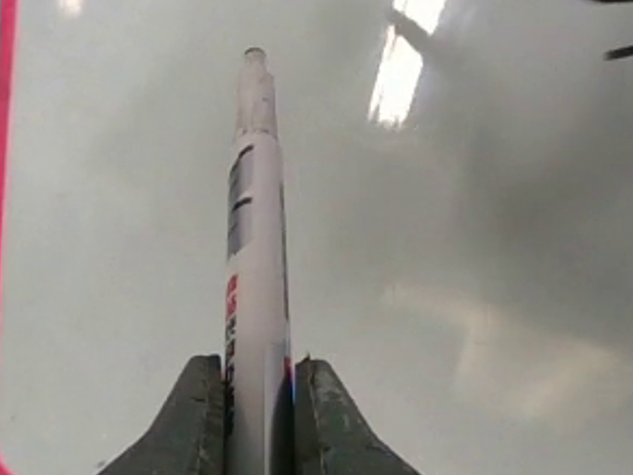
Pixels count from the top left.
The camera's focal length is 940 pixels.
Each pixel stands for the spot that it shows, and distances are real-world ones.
The direct distance between the spot at pixel column 595, row 254 and the spot at pixel column 18, row 391 works out to 8 inches.
The spot at pixel column 471, row 9 appears at a camera distance of 10 inches.
By my estimate, the spot at pixel column 595, row 254 is 10 inches from the camera.
Of the spot at pixel column 486, row 72 and the spot at pixel column 18, row 391, the one nearer the lens is the spot at pixel column 486, row 72.
The distance between the lens and the spot at pixel column 464, row 59 is 10 inches.
The real-world distance between the spot at pixel column 321, row 76 and the spot at pixel column 486, row 72 is approximately 2 inches.
The spot at pixel column 471, row 9 and the spot at pixel column 109, row 150 are 5 inches apart.
